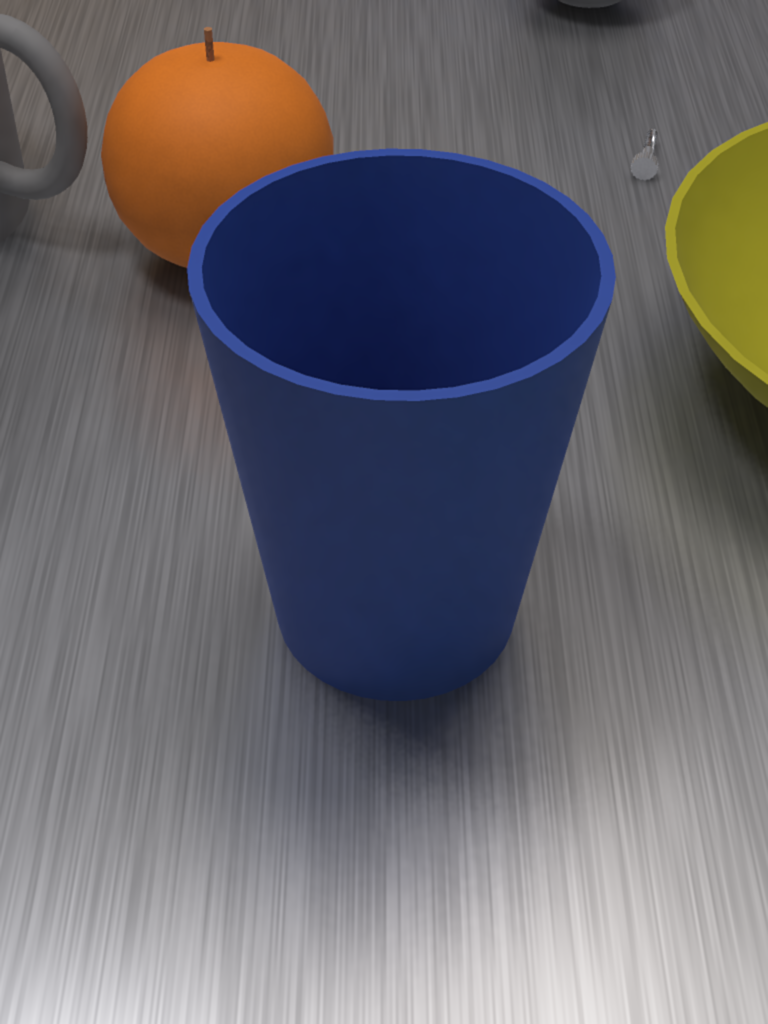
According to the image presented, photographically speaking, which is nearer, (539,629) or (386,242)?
(386,242)

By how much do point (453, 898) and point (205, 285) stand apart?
0.475 ft

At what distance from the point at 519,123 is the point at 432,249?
0.230m

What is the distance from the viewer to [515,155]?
53.8cm

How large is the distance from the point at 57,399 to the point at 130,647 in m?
0.103

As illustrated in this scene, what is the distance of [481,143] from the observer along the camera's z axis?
54.4 cm

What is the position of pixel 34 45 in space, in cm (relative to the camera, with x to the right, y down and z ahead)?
(-10.7, -14.3, 43.9)

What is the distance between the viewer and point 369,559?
312mm

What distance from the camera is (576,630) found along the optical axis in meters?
0.375

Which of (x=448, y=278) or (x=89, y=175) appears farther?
(x=89, y=175)

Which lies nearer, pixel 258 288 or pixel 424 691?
pixel 258 288

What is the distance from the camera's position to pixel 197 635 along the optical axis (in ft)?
1.223

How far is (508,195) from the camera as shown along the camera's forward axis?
1.079 feet

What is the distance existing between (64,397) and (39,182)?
8.3 centimetres

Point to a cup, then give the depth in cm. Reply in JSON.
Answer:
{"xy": [399, 476], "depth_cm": 28.8}

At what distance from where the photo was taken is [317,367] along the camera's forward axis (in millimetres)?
360

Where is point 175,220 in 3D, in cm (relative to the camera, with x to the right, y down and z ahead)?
(-6.5, -9.0, 44.5)

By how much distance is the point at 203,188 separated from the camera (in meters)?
0.437
